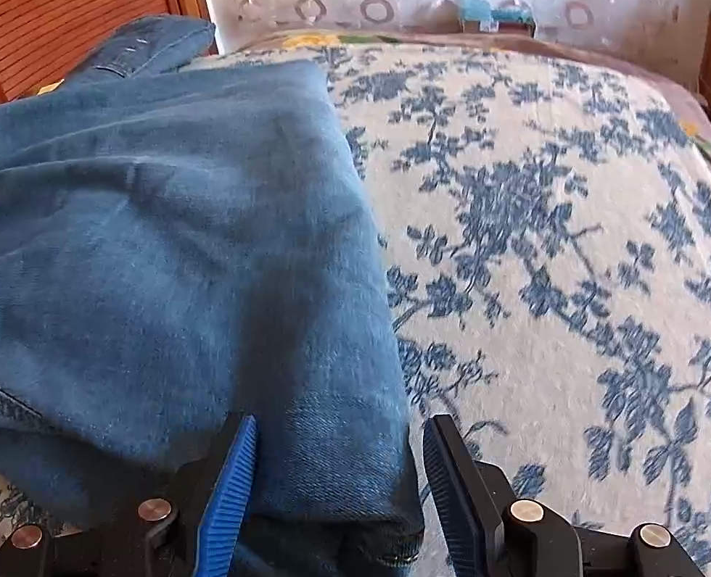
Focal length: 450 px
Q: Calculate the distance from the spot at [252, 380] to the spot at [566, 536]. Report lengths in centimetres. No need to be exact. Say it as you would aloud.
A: nine centimetres
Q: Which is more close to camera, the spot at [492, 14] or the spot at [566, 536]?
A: the spot at [566, 536]
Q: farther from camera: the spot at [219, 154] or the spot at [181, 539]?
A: the spot at [219, 154]
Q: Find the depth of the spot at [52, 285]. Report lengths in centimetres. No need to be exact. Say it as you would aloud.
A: fifteen centimetres
